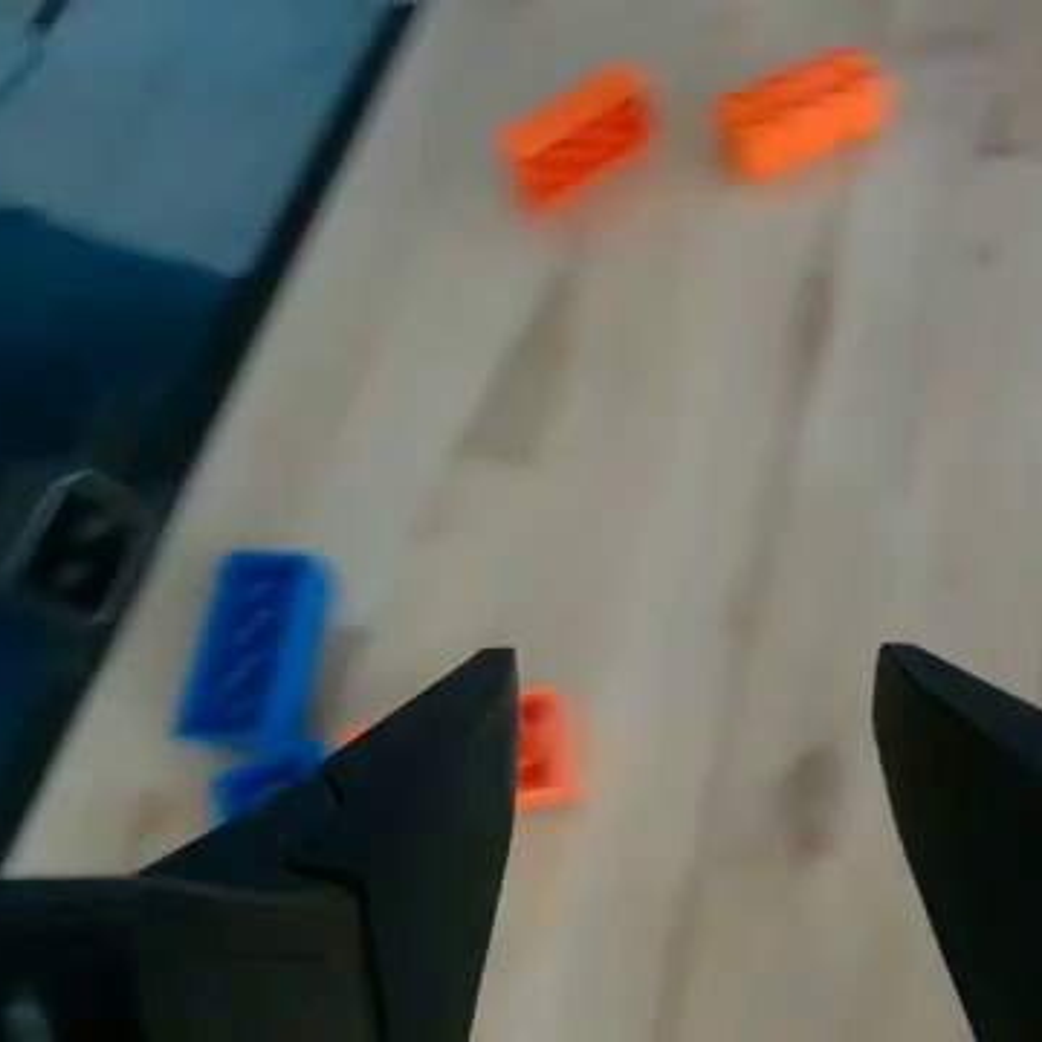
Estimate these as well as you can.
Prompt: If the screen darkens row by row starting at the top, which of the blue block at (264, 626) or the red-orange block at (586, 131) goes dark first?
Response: The red-orange block

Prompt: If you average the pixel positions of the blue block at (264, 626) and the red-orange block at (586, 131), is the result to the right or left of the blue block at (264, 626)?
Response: Right

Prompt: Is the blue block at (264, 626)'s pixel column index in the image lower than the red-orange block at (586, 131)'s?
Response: Yes

